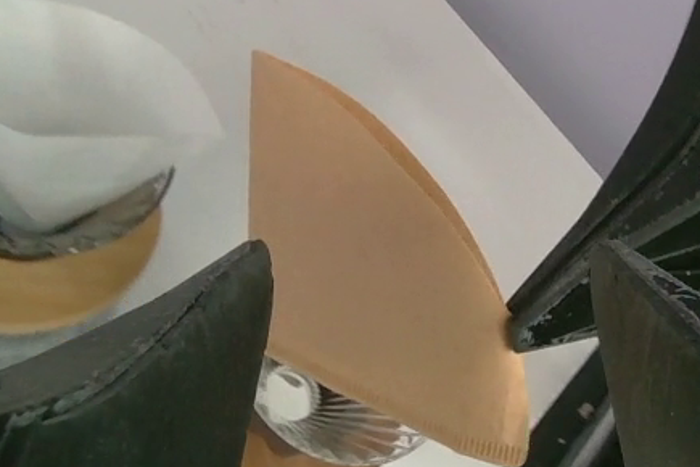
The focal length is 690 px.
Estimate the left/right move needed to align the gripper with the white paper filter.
Left: 16.8 cm.
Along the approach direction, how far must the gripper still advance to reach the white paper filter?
14.0 cm.
